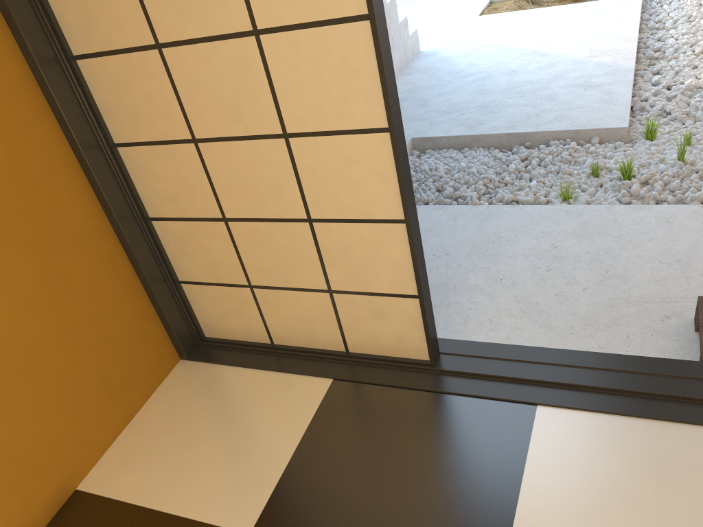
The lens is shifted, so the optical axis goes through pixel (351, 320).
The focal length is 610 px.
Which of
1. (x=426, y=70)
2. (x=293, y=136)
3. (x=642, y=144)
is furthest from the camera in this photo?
(x=426, y=70)

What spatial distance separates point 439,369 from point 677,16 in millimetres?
4249

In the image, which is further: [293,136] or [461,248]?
[461,248]

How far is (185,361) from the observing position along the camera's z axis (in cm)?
228

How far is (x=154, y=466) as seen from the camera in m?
1.90

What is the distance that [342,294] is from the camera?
1.92 meters

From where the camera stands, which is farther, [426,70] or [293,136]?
[426,70]

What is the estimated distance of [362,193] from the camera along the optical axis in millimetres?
1642

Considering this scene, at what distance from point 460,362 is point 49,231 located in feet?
4.24

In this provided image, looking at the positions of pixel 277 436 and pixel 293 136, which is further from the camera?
pixel 277 436

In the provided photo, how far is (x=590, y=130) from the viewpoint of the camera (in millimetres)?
3259

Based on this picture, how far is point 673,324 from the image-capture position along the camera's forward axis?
208 centimetres

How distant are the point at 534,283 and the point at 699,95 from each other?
1.98 metres

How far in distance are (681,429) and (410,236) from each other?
882 millimetres

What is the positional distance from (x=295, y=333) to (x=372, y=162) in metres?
0.76

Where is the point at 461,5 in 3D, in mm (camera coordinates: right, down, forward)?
(1074, -3097, 5945)

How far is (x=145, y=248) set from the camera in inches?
80.1

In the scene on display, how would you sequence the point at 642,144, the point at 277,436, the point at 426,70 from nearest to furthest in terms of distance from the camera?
the point at 277,436 → the point at 642,144 → the point at 426,70

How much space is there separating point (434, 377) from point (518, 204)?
140 cm

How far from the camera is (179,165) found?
1.81 m

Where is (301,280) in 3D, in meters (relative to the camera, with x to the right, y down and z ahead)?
(-0.16, -0.13, 1.95)

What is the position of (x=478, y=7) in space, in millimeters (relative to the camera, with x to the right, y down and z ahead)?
(1197, -2957, 5726)

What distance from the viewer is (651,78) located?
381 centimetres
